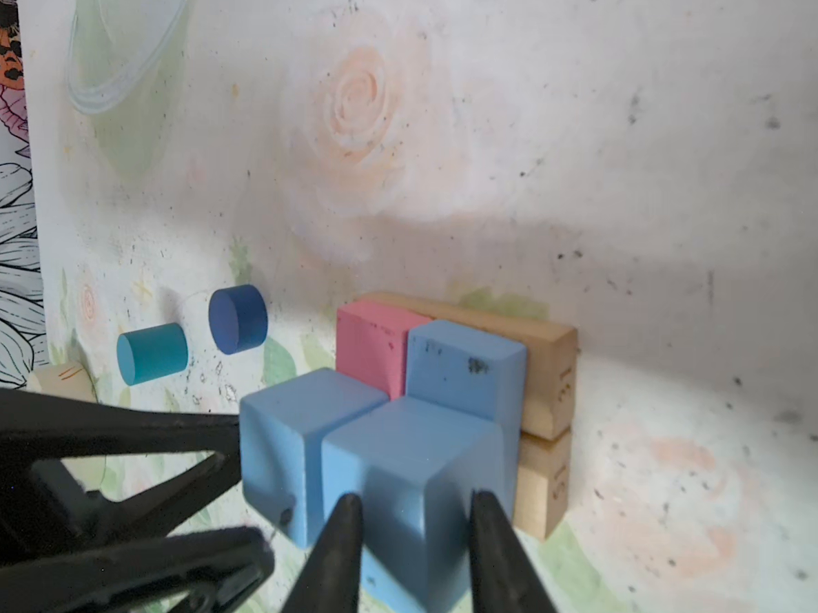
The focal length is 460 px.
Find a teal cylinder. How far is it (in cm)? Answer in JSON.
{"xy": [151, 353], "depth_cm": 27.5}
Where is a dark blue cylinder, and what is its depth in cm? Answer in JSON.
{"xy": [236, 320], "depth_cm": 21.6}
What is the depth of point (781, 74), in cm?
9.3
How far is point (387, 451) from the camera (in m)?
0.10
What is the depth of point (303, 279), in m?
0.20
